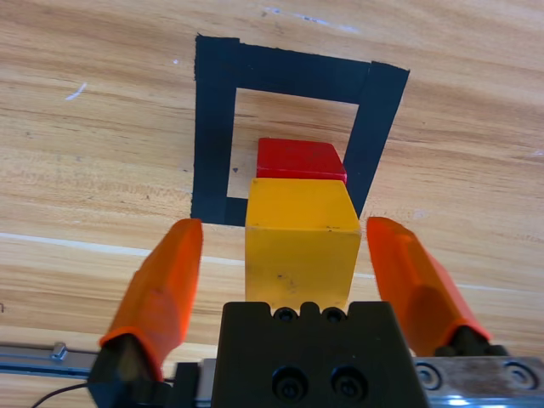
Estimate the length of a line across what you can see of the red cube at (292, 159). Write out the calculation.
True span ≈ 3.9 cm
Edges: (258, 157), (342, 163)
Apparent span = √((342 - 258)² + (163 - 157)²) = 84 px
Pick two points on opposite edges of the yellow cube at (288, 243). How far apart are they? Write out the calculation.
True span ≈ 4.0 cm
Edges: (246, 243), (359, 243)
Apparent span = 359 - 246 = 113 px
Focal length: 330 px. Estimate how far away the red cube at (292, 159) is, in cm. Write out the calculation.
Depth = focal length · true span / apparent span = 330 · 3.9 / 84 = 15.3 cm
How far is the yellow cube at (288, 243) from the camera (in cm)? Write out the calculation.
Depth = focal length · true span / apparent span = 330 · 4.0 / 113 = 11.7 cm
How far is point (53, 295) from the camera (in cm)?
23.8
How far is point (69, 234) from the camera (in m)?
0.210
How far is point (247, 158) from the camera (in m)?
0.184
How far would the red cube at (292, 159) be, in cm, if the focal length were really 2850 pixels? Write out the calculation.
Depth = focal length · true span / apparent span = 2850 · 3.9 / 84 = 132.3 cm
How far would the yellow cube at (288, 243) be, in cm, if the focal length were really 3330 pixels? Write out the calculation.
Depth = focal length · true span / apparent span = 3330 · 4.0 / 113 = 117.9 cm
